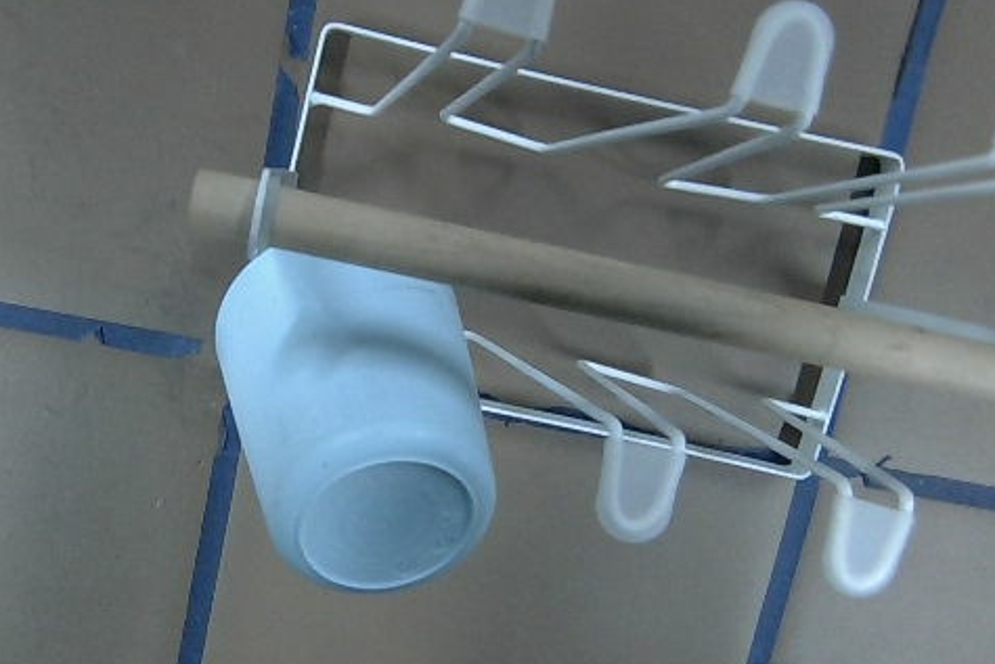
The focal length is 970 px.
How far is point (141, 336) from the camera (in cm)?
38.7
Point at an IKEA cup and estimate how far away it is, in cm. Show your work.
Pixel: (346, 363)
Opposite edges: (241, 441), (475, 383)
Size in pixels = sqrt((475 - 241)^2 + (441 - 383)^2) = 241 px
True size: about 6.3 cm
Depth = focal length * true size / size in pixels = 970 * 6.3 / 241 = 25.4 cm
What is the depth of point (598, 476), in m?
0.40
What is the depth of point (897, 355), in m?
0.21
